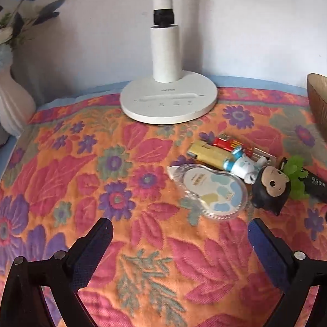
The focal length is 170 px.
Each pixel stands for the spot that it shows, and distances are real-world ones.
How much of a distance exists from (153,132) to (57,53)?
1.064 feet

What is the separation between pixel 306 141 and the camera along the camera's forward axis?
7.31 inches

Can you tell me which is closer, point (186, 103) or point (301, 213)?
point (301, 213)

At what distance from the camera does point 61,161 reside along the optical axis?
199 mm

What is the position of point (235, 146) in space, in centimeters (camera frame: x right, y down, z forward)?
(7.9, -1.9, 17.6)

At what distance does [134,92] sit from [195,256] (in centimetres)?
24.6

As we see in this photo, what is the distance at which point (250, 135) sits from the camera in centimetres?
20.0

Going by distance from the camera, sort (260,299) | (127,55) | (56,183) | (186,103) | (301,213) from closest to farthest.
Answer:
1. (260,299)
2. (301,213)
3. (56,183)
4. (186,103)
5. (127,55)

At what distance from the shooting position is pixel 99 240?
87 mm

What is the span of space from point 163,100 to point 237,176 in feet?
0.508

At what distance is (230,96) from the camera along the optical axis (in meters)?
0.256

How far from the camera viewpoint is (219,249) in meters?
0.124

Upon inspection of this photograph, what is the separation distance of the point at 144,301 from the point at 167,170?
0.126 metres

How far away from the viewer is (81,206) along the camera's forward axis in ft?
0.528

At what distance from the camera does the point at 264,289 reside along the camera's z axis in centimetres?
9.3

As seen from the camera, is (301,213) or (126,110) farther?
(126,110)

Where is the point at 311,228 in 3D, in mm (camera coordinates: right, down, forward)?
(152, 66, 115)
